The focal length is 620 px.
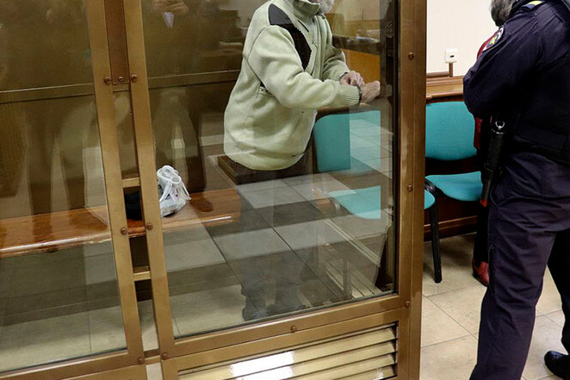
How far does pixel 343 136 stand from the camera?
2004 mm

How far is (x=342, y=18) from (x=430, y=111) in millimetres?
1357

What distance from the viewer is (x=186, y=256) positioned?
1.94m

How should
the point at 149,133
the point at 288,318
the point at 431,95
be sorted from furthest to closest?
the point at 431,95 > the point at 288,318 > the point at 149,133

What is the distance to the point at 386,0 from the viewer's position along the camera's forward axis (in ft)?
6.23

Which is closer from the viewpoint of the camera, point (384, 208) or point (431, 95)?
point (384, 208)

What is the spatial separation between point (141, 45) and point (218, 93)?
28cm

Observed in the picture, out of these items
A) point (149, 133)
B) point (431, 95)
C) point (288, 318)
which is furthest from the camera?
point (431, 95)

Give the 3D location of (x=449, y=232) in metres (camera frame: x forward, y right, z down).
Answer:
(3.50, 0.93, 0.24)

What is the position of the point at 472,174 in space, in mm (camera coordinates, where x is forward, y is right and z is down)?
(3216, 974, -81)

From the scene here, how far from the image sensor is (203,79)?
5.95ft

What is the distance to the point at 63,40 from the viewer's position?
1.65 m

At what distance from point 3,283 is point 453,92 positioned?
7.63 feet

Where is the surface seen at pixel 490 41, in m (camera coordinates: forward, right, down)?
(1.81, 0.61, -0.44)

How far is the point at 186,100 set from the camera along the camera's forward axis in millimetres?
1805

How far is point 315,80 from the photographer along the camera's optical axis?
6.27ft

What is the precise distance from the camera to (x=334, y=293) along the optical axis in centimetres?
217

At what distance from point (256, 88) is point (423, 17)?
1.84ft

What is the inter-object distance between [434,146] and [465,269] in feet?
2.12

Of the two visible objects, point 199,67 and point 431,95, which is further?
point 431,95

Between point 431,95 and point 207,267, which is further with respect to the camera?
point 431,95

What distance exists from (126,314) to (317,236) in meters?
0.67

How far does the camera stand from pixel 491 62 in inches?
69.2
